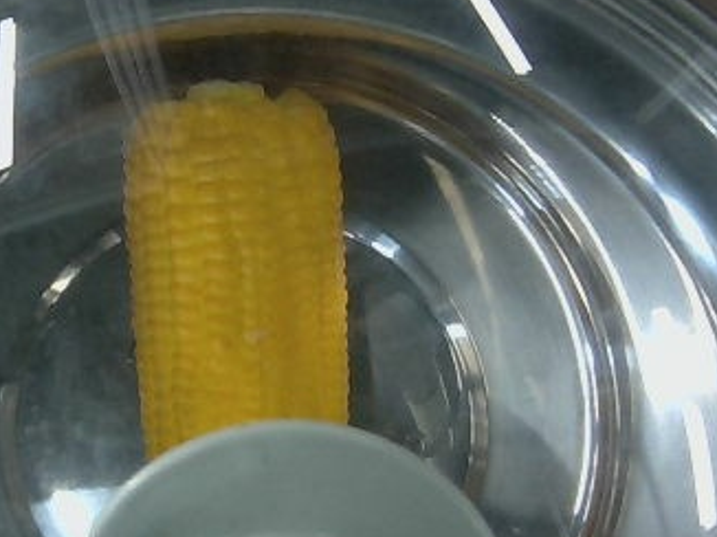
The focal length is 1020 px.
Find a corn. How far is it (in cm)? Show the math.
Position in the image: (234, 192)
Edge pixels: (129, 272), (342, 259)
Apparent size = √((342 - 129)² + (272 - 259)²) = 213 px
Real size ≈ 4.9 cm
Depth = focal length × real size / apparent size = 1020 × 4.9 / 213 = 23.5 cm
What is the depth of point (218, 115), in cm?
22.2
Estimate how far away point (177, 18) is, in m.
0.208
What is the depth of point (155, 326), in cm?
23.3
